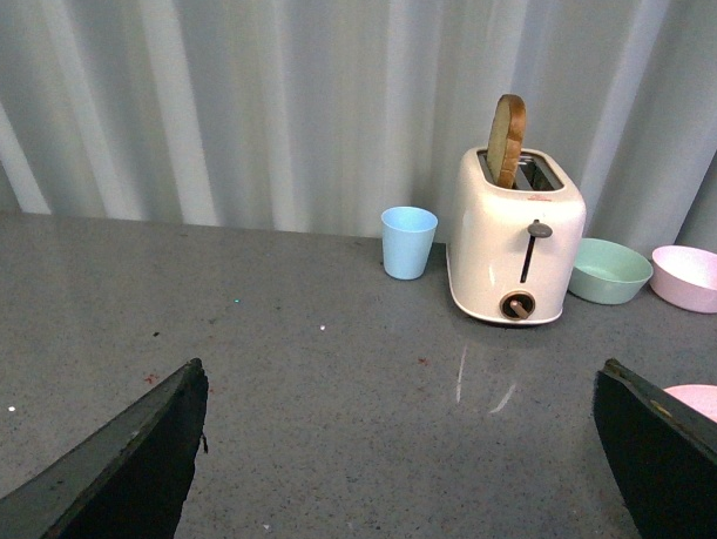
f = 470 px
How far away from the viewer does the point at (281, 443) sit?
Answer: 41.8 centimetres
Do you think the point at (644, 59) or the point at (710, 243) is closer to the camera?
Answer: the point at (644, 59)
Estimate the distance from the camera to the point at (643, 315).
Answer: 61.0 centimetres
